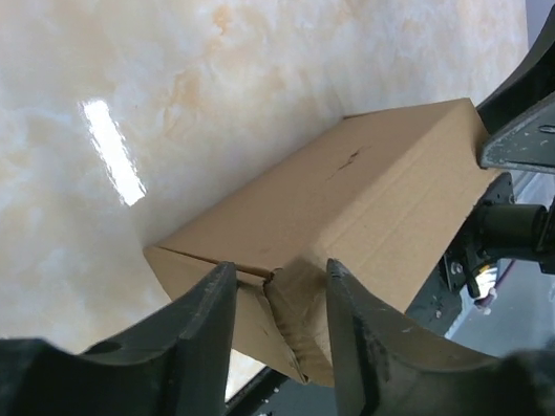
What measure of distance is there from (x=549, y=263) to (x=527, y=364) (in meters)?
0.441

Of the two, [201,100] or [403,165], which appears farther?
[201,100]

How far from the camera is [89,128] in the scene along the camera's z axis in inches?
7.32

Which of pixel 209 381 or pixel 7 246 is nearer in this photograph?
pixel 209 381

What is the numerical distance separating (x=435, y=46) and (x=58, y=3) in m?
0.339

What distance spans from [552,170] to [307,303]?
7.11 inches

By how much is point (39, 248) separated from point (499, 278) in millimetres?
540

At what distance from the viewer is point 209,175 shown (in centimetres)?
23.1

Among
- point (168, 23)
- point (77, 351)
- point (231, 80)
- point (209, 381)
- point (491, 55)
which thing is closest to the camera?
point (209, 381)

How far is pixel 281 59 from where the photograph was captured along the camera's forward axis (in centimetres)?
26.3

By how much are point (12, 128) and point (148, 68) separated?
0.069m

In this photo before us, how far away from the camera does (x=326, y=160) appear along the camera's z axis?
0.231 metres

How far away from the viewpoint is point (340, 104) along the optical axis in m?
0.305

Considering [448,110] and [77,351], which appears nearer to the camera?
[77,351]

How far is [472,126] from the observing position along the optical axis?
0.234 metres

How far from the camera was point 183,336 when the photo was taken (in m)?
0.080

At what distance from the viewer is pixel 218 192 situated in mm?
236

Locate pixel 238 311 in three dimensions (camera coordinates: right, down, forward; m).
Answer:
(-0.015, 0.041, 0.159)

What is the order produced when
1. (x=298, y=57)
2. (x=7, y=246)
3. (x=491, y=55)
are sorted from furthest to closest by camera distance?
1. (x=491, y=55)
2. (x=298, y=57)
3. (x=7, y=246)

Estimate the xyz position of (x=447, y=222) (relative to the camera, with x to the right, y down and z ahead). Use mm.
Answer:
(83, 7, 199)

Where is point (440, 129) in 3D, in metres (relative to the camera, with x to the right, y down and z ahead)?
(0.085, -0.041, 0.214)

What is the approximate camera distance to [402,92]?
1.188ft

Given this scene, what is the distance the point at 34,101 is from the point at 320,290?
0.462ft
